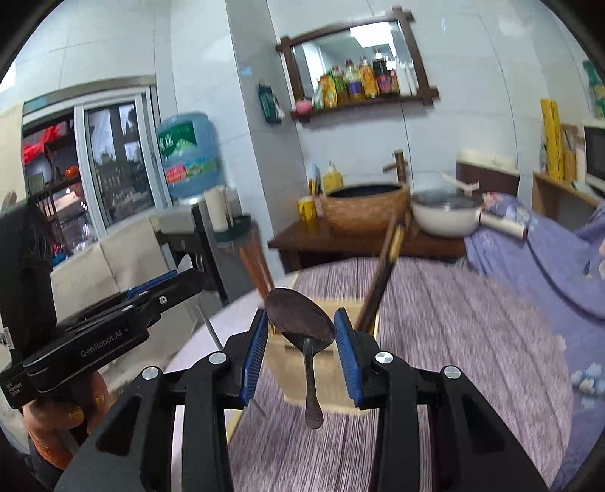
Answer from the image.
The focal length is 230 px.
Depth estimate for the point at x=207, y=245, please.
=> 922 millimeters, roughly.
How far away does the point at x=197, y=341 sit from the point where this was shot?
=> I'd estimate 471 millimeters.
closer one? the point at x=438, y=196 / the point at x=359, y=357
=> The point at x=359, y=357, by the look of it.
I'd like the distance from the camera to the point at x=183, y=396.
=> About 63 millimeters from the camera.
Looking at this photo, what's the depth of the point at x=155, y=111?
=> The camera is 892 millimeters from the point at x=155, y=111.
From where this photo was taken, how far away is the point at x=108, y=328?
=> The camera is 74 millimeters from the point at x=108, y=328.
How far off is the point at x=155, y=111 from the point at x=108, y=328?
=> They're about 1352 millimeters apart.
